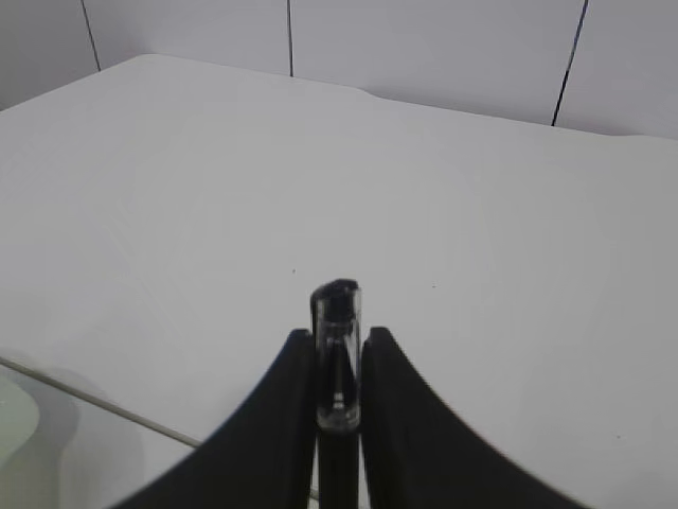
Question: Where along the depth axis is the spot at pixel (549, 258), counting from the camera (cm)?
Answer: 46.5 centimeters

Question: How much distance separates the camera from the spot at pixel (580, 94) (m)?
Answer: 0.659 meters

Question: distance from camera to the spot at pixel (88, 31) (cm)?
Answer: 96.0 centimeters

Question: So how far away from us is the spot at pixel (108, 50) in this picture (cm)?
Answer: 95.8 centimeters

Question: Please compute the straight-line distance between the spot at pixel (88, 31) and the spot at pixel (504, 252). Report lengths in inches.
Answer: 34.4 inches

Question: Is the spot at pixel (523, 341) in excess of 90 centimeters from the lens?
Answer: No

